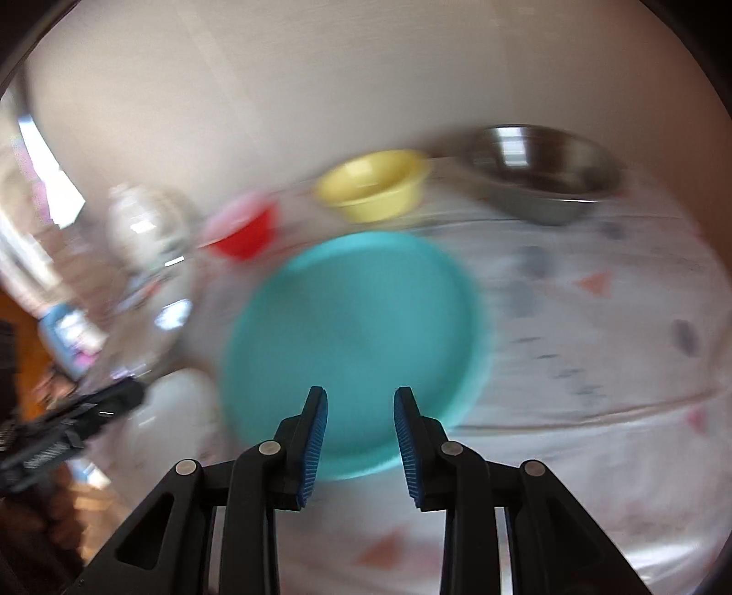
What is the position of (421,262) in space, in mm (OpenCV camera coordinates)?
(43, -37, 192)

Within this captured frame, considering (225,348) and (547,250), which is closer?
(547,250)

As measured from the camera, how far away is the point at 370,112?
0.307m

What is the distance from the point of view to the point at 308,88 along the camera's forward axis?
284 mm

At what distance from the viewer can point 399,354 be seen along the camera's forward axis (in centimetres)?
15.9

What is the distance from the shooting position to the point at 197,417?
182 millimetres

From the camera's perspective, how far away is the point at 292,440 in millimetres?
76

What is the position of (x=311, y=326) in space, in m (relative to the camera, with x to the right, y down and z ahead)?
(-0.035, 0.009, 0.195)

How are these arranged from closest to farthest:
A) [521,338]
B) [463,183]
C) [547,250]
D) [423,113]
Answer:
[521,338] < [547,250] < [463,183] < [423,113]

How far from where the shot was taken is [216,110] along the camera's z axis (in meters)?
0.309

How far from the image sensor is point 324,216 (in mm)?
290

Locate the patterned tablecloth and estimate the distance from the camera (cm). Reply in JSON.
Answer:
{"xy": [595, 366], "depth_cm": 10.9}

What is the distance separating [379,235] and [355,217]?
51 millimetres

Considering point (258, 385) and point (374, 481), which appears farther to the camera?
point (258, 385)

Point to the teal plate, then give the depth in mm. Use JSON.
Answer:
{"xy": [357, 348], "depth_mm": 171}

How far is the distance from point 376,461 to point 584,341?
5.17 inches

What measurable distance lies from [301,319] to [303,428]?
127 mm

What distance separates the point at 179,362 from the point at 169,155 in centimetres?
41.7

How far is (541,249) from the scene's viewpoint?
16.5 cm
